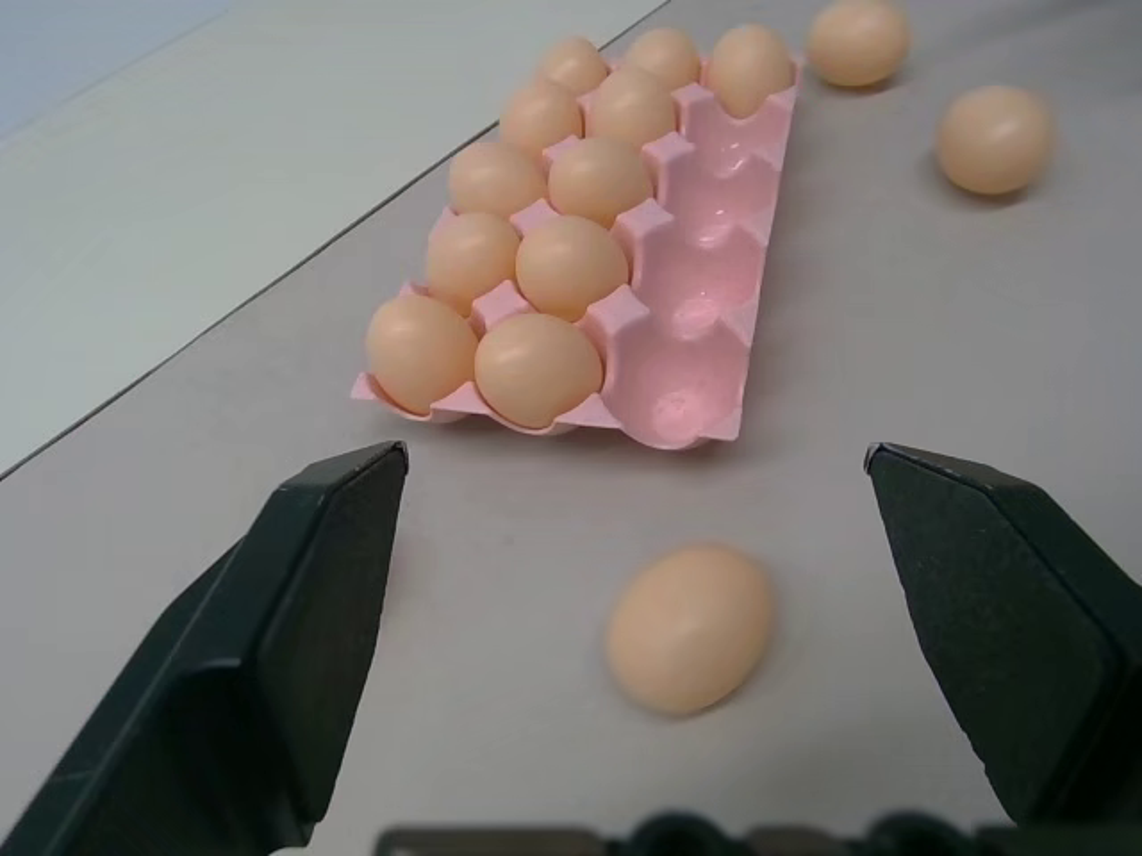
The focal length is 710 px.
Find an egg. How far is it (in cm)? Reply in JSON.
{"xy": [691, 623], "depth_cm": 16.9}
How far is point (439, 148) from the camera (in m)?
0.388
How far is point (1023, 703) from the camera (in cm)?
7.0
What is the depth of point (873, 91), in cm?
33.9
